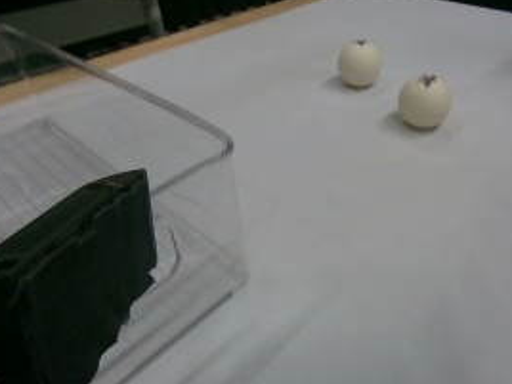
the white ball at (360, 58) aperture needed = 4 centimeters.
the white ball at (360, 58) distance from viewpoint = 36 centimeters.
